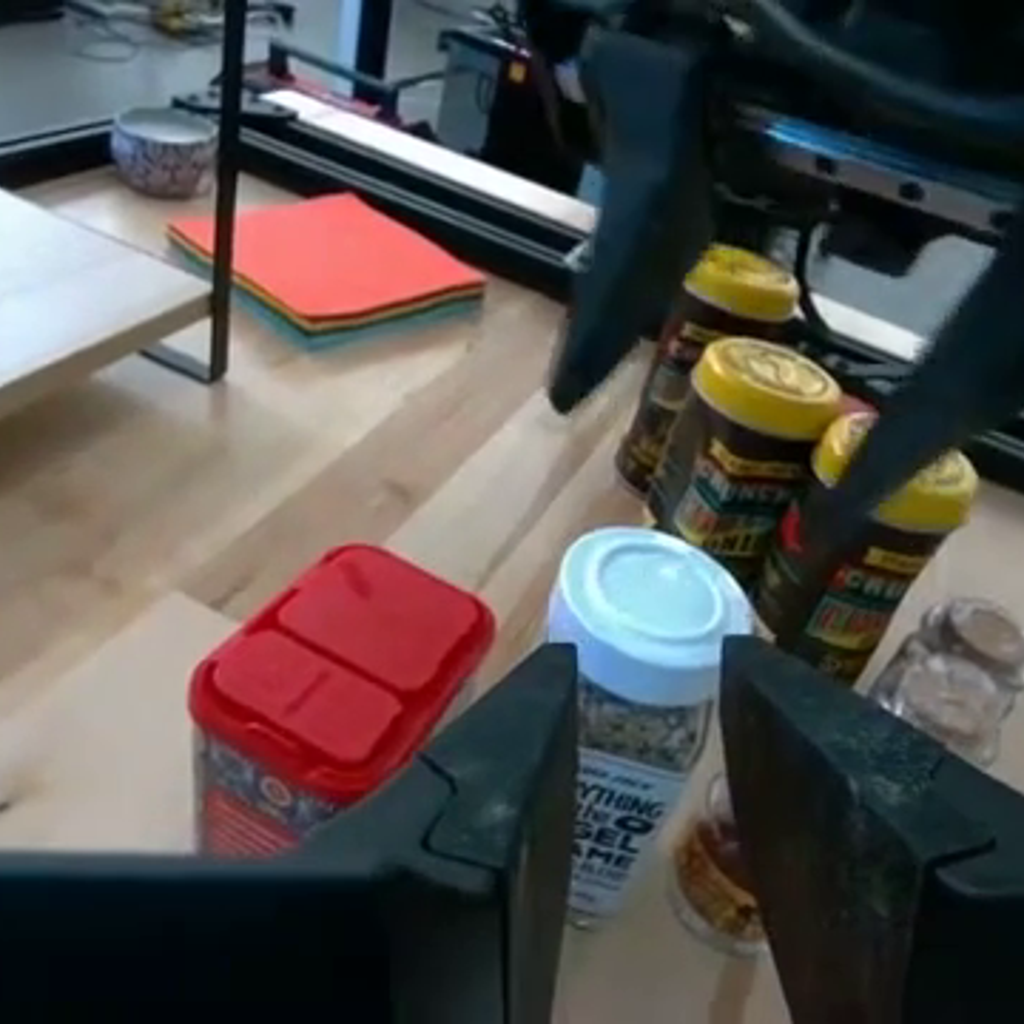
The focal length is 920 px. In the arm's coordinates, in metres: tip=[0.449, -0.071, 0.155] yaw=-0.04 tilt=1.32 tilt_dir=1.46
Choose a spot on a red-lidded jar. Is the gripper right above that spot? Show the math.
Red-lidded jar: at (325, 686)
Spot straight below the gripper: below the image
Error right in the image: about -0.040 m
Error up in the image: about 0.061 m
Image right, in the arm's axes = (cos(yaw), sin(yaw)) = (cos(-0.04), sin(-0.04)) = (0.999, -0.040)
Image up, in the arm's axes = (-sin(yaw), cos(yaw)) = (0.040, 0.999)
Move = error right * image right + error up * image up = -0.040 * (0.999, -0.040) + 0.061 * (0.040, 0.999) = (-0.038, 0.063) m
Goal = tip + move = (0.449, -0.071) + (-0.038, 0.063) = (0.411, -0.008) m
Length of the move = sqrt((-0.038)^2 + 0.063^2) = 0.074 m
Lined up (within 0.02 m)? 0.074 >= 0.02, so no
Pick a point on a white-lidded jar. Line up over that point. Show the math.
White-lidded jar: at (647, 601)
Spot straight below the gripper: below the image
Error right in the image: about 0.023 m
Error up in the image: about 0.078 m
Image right, in the arm's axes = (cos(yaw), sin(yaw)) = (cos(-0.04), sin(-0.04)) = (0.999, -0.040)
Image up, in the arm's axes = (-sin(yaw), cos(yaw)) = (0.040, 0.999)
Move = error right * image right + error up * image up = 0.023 * (0.999, -0.040) + 0.078 * (0.040, 0.999) = (0.026, 0.077) m
Goal = tip + move = (0.449, -0.071) + (0.026, 0.077) = (0.475, 0.006) m
Length of the move = sqrt(0.026^2 + 0.077^2) = 0.081 m
Already lined up (within 0.02 m)? 0.081 >= 0.02, so no
